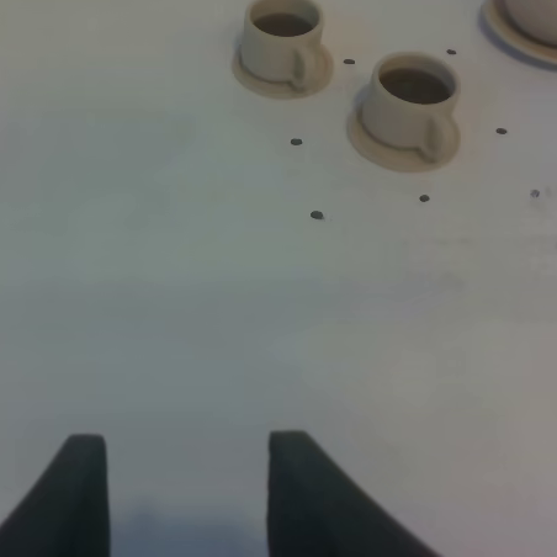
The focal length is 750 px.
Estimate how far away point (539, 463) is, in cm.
33.3
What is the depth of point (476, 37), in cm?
50.6
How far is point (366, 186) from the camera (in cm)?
42.9
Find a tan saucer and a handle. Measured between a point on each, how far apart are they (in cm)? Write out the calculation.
Tan saucer: pixel (268, 89), depth ≈ 47.8 cm
Handle: pixel (303, 77), depth ≈ 47.3 cm
Gap in the image plane ≈ 2.3 cm
Depth gap = 47.8 - 47.3 = 0.5 cm
Straight-line distance = sqrt(gap in the image plane^2 + depth gap^2) = sqrt(2.3^2 + 0.5^2) = 2.4 cm
